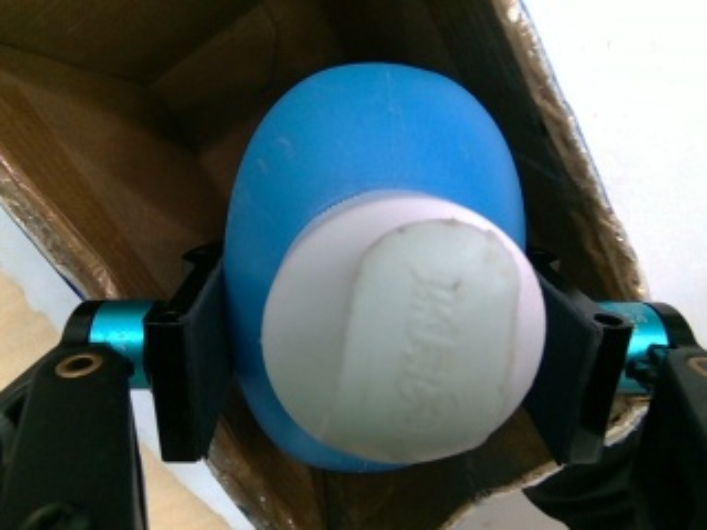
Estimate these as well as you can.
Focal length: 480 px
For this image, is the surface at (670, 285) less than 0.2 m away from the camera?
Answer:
nope
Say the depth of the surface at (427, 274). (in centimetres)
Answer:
6.3
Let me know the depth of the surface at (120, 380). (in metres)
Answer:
0.065
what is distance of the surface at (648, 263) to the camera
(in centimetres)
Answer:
28.2
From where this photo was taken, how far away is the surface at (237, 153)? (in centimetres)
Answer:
24.1
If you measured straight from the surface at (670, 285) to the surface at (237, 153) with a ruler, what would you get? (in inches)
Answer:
10.0
